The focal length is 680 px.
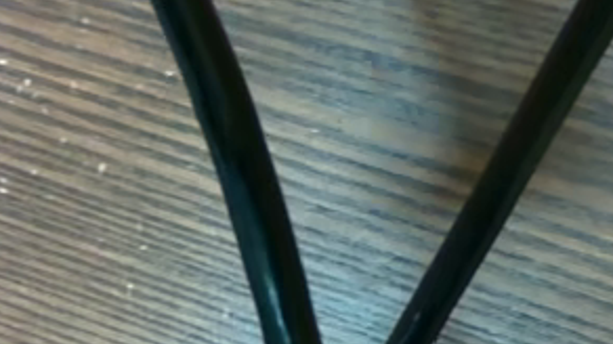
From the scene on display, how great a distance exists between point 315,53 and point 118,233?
2.27 inches

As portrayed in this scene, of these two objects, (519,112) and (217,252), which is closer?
(519,112)

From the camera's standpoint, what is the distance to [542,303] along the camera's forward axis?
12.4 centimetres

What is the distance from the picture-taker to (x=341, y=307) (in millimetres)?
136

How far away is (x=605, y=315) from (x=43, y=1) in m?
0.12

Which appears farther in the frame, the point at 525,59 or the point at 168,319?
the point at 168,319

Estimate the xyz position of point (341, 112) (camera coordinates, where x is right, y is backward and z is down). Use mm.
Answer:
(7, -125, -11)

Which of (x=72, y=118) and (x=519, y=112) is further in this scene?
(x=72, y=118)

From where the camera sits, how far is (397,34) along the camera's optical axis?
0.12 m

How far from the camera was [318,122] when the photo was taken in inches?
5.00

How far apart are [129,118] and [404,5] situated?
0.06 meters

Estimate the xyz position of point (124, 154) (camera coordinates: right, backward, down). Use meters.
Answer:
(-0.036, -0.140, -0.003)

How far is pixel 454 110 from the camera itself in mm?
119

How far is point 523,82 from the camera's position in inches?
4.52

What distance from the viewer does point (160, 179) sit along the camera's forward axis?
0.14 metres

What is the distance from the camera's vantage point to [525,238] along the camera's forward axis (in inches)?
4.80

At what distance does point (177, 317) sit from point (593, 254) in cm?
8.7

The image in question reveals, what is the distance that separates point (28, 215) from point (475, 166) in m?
0.10

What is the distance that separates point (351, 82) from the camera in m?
0.12

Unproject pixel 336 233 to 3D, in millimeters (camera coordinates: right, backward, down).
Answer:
(6, -132, 12)
